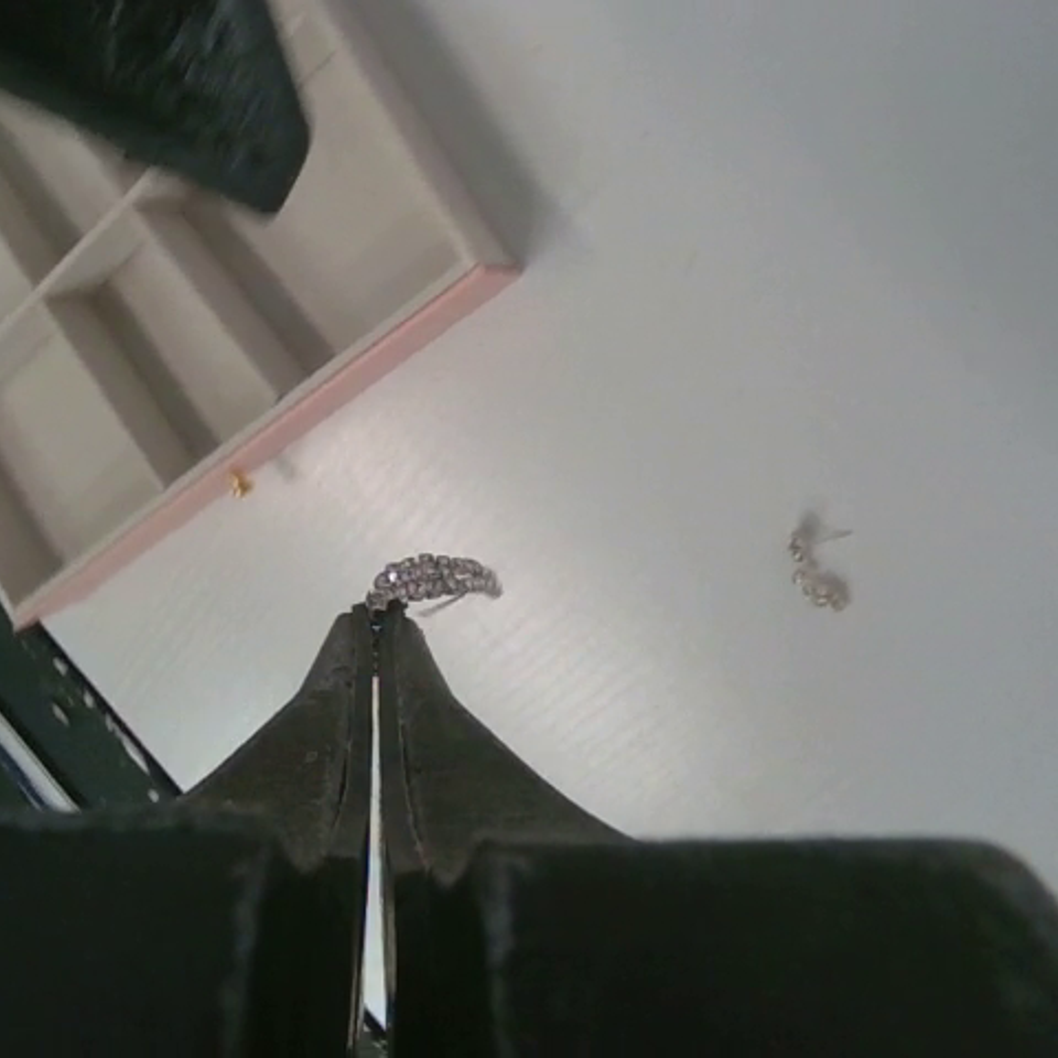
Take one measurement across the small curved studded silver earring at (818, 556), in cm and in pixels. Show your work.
Actual span: about 2.5 cm
Edges: (818, 516), (818, 607)
Span in the image = 607 - 516 = 91 px
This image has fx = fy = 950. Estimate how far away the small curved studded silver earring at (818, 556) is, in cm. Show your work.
Distance from the camera = focal length * actual span / span in the image = 950 * 2.5 / 91 = 26.1 cm
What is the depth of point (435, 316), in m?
0.265
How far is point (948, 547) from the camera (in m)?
0.239
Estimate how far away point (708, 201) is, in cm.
24.6
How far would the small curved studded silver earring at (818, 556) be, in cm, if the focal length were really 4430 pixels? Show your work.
Distance from the camera = focal length * actual span / span in the image = 4430 * 2.5 / 91 = 121.7 cm
